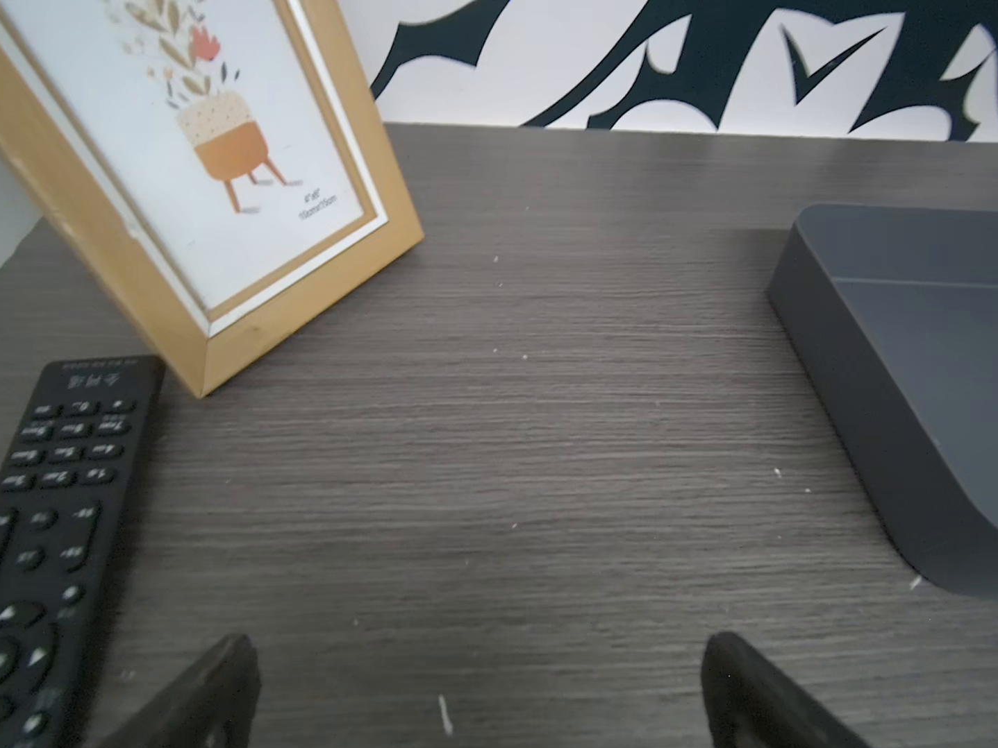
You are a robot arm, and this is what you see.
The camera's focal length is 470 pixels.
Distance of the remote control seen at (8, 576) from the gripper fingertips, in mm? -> 157mm
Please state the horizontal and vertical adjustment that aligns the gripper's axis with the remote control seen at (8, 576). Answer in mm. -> left by 148mm / down by 26mm
